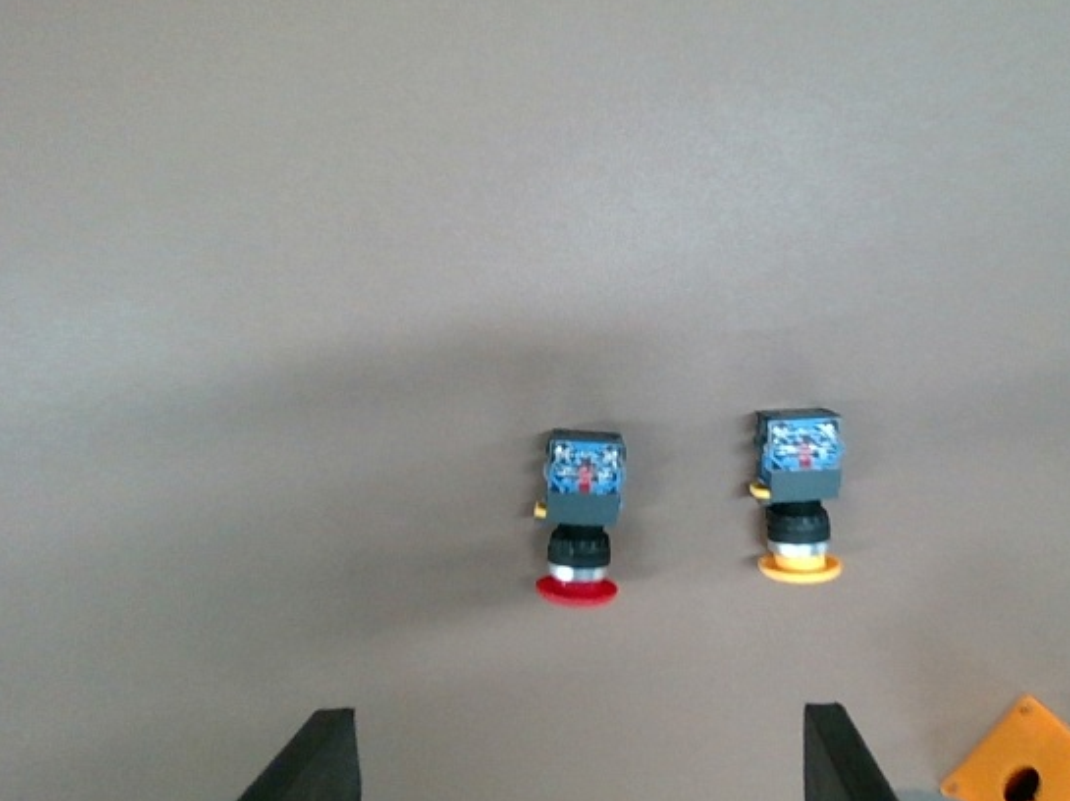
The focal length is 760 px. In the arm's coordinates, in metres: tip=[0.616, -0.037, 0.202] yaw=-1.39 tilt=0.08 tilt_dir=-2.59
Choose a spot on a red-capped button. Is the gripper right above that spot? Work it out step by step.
Red-capped button: pixel (580, 521)
Where the gripper would land: (590, 503)
Offset right in the picture ≈ -0.006 m
Offset up in the picture ≈ -0.008 m
Picture right, in the arm's axes = (cos(yaw), sin(yaw)) = (cos(-1.39), sin(-1.39)) = (0.180, -0.984)
Picture up, in the arm's axes = (-sin(yaw), cos(yaw)) = (0.984, 0.180)
Move = offset right * picture right + offset up * picture up = -0.006 * (0.180, -0.984) + (-0.008) * (0.984, 0.180) = (-0.009, 0.004) m
Goal = tip + move = (0.616, -0.037) + (-0.009, 0.004) = (0.607, -0.033) m
Length of the move = sqrt((-0.009)^2 + 0.004^2) = 0.010 m
Lined up (within 0.02 m)? 0.010 < 0.02, so yes
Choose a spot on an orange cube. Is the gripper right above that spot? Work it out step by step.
Orange cube: pixel (1059, 794)
Where the gripper would land: (590, 503)
Offset right in the picture ≈ 0.213 m
Offset up in the picture ≈ -0.137 m
Picture right, in the arm's axes = (cos(yaw), sin(yaw)) = (cos(-1.39), sin(-1.39)) = (0.180, -0.984)
Picture up, in the arm's axes = (-sin(yaw), cos(yaw)) = (0.984, 0.180)
Move = offset right * picture right + offset up * picture up = 0.213 * (0.180, -0.984) + (-0.137) * (0.984, 0.180) = (-0.096, -0.234) m
Goal = tip + move = (0.616, -0.037) + (-0.096, -0.234) = (0.520, -0.271) m
Length of the move = sqrt((-0.096)^2 + (-0.234)^2) = 0.253 m
Lined up (within 0.02 m)? 0.253 >= 0.02, so no
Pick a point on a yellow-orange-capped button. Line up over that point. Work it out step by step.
Yellow-orange-capped button: pixel (800, 503)
Where the gripper would land: (590, 503)
Offset right in the picture ≈ 0.094 m
Offset up in the picture ≈ -0.003 m
Picture right, in the arm's axes = (cos(yaw), sin(yaw)) = (cos(-1.39), sin(-1.39)) = (0.180, -0.984)
Picture up, in the arm's axes = (-sin(yaw), cos(yaw)) = (0.984, 0.180)
Move = offset right * picture right + offset up * picture up = 0.094 * (0.180, -0.984) + (-0.003) * (0.984, 0.180) = (0.014, -0.093) m
Goal = tip + move = (0.616, -0.037) + (0.014, -0.093) = (0.630, -0.130) m
Length of the move = sqrt(0.014^2 + (-0.093)^2) = 0.094 m
Lined up already (within 0.02 m)? 0.094 >= 0.02, so no
